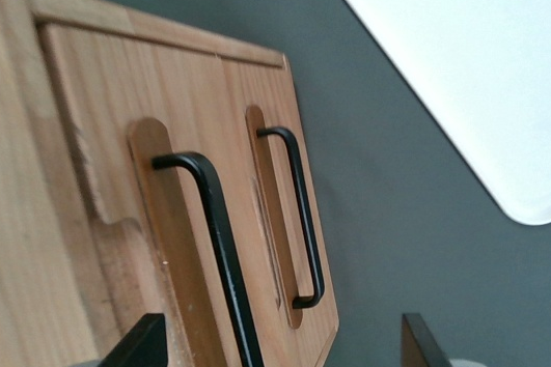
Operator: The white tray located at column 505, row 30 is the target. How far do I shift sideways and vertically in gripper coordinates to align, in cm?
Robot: 20.2 cm right / 17.0 cm up
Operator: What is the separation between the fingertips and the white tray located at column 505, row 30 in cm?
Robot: ~36.5 cm
